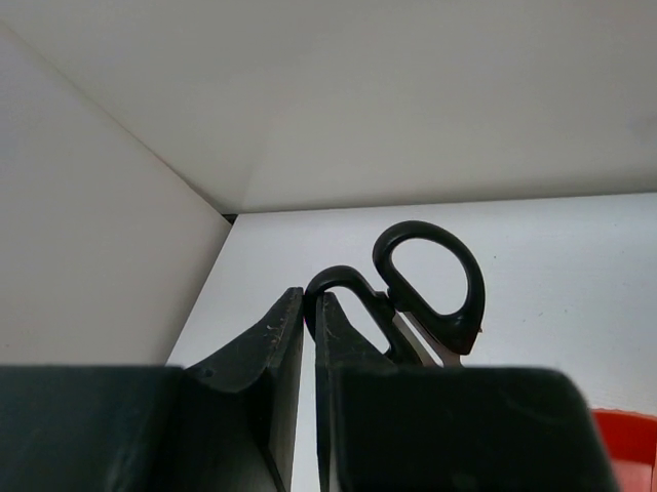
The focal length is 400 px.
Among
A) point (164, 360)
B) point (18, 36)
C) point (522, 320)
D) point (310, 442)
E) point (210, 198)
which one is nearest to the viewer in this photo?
point (522, 320)

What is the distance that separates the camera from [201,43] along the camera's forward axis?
1.090 feet

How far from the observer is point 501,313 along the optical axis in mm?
314

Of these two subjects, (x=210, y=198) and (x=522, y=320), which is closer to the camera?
(x=522, y=320)

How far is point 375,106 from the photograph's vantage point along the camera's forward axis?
329 millimetres

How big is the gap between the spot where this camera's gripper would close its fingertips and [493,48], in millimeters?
213

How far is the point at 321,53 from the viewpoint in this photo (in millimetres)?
302

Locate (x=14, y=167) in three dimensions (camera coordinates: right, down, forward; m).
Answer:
(-0.318, -0.087, 0.408)

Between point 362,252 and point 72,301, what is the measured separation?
13.20 inches

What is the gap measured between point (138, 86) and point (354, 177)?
0.245 meters

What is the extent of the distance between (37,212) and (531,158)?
0.486m

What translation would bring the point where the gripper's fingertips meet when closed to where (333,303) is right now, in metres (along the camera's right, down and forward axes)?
(0.008, 0.000, -0.016)

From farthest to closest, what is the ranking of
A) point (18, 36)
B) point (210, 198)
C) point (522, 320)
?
point (210, 198) → point (18, 36) → point (522, 320)

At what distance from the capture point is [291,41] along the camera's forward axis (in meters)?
0.301

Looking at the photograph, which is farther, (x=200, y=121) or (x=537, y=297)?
(x=200, y=121)

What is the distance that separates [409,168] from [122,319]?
0.392 m

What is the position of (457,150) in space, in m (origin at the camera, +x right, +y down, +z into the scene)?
(0.113, -0.087, 0.341)

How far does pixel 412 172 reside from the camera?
387 millimetres

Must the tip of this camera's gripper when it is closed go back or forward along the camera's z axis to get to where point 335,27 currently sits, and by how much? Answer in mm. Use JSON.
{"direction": "forward", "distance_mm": 128}

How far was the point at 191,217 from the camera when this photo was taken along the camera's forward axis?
579 mm

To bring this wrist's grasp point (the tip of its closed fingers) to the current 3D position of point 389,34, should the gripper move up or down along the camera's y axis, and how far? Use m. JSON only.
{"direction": "up", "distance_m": 0.165}

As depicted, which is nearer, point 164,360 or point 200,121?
point 200,121

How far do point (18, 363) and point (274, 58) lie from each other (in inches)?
15.84

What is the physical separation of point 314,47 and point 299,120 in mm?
84

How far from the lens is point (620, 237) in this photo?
29.4cm

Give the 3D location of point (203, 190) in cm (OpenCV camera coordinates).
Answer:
(-17.3, -9.0, 57.6)

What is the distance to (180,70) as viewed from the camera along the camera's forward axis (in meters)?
0.369
